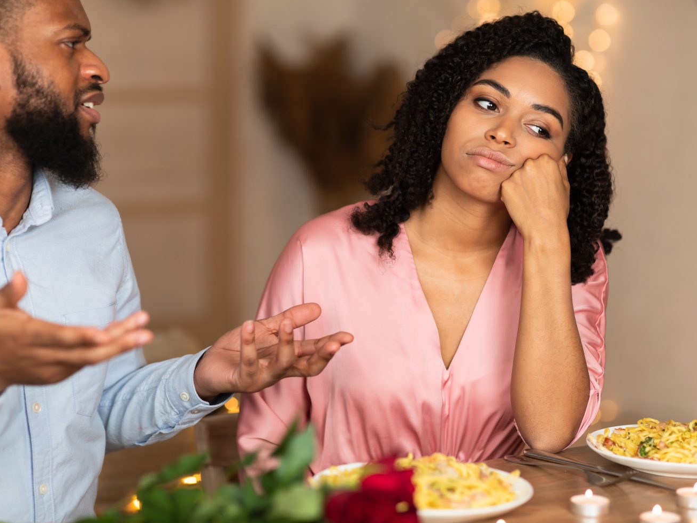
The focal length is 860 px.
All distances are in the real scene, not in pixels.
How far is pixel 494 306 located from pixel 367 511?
3.97 ft

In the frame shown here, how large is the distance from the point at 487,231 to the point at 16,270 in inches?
39.8

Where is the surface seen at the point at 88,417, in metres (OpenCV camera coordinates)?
(-0.48, 0.29, 1.60)

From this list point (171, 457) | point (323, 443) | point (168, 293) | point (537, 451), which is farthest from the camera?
point (168, 293)

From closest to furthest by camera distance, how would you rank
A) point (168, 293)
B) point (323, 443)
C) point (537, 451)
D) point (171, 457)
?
1. point (537, 451)
2. point (323, 443)
3. point (171, 457)
4. point (168, 293)

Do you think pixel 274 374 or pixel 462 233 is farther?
pixel 462 233

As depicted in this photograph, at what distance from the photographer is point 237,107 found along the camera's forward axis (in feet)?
17.3

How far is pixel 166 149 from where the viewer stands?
5.04m

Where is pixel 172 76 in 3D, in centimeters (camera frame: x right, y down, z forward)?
(-102, -107, 502)

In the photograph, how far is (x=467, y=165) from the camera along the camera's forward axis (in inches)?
73.2

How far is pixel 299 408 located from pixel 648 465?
30.1 inches

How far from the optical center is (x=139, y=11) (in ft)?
15.9

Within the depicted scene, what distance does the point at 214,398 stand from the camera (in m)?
1.60

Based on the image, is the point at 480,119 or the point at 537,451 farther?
the point at 480,119

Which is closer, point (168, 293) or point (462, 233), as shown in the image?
point (462, 233)

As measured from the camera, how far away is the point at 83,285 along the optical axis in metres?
1.63

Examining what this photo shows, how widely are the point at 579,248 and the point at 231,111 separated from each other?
3.54 m

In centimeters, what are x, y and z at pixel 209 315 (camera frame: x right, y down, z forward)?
(-86, 33, 533)

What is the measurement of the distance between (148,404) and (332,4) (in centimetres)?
445

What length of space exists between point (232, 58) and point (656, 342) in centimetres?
300

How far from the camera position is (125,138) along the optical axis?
16.1 ft

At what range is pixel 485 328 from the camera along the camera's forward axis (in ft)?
6.11

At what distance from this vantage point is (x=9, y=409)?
1.46m
